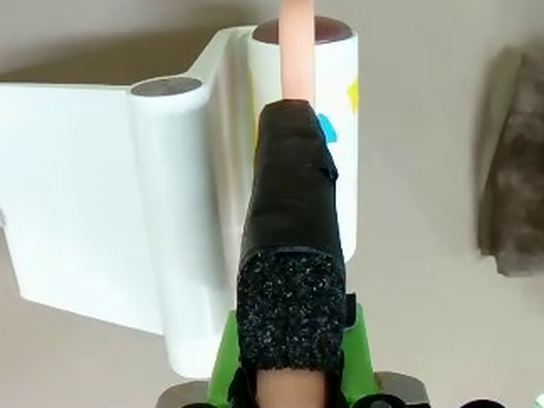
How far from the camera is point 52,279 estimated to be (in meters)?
0.25

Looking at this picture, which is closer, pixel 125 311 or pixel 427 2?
pixel 125 311

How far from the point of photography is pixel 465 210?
418 mm

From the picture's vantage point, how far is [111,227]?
219 mm

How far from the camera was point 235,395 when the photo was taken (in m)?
0.11

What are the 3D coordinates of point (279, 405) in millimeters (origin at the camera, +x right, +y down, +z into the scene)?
(2, 39, 112)

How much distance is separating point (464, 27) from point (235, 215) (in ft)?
0.75

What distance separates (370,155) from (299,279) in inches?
9.90

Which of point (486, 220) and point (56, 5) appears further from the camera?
point (486, 220)

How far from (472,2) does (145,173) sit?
0.866 feet

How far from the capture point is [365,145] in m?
0.34

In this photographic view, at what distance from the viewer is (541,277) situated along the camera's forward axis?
1.701 ft

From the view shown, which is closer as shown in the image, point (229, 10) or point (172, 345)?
point (172, 345)

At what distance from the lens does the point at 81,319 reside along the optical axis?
0.943 ft

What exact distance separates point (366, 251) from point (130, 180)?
0.21 metres

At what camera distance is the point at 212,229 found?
19.3 centimetres

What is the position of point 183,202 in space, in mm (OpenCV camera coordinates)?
(-27, 0, 185)
